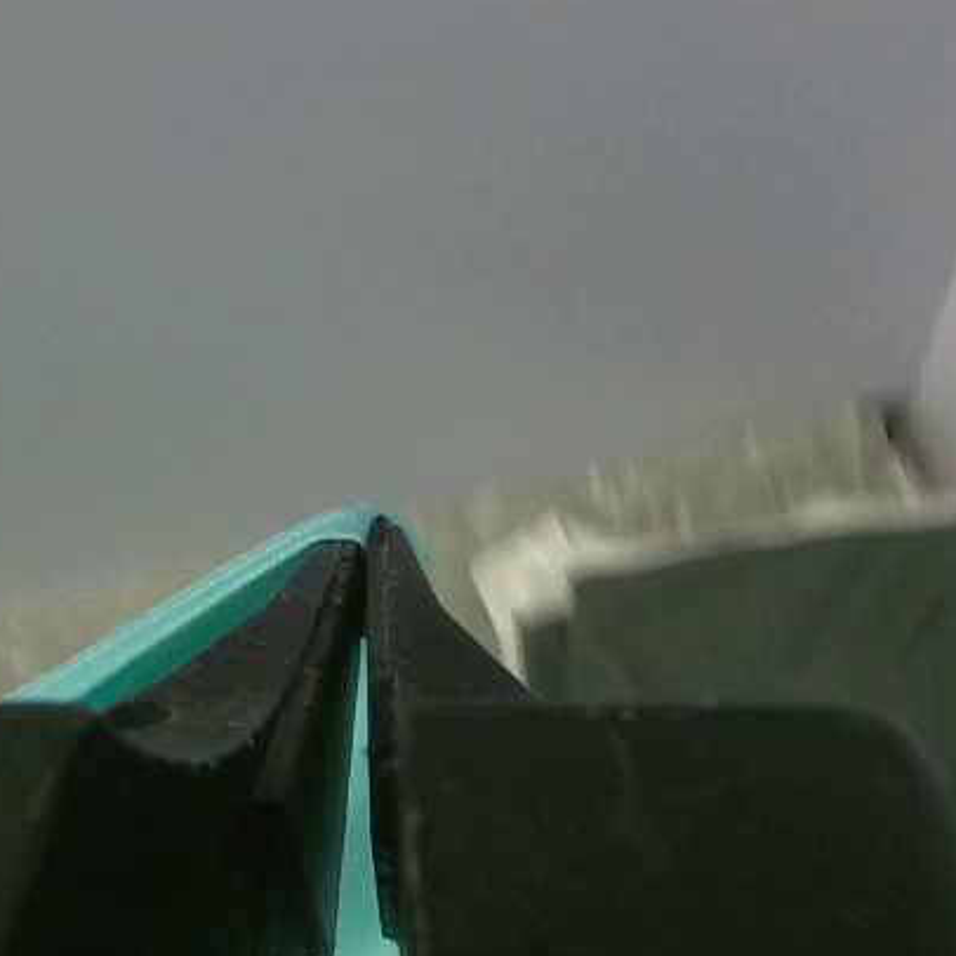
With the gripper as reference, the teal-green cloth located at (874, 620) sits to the right.
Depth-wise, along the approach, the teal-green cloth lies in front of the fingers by 6 inches.
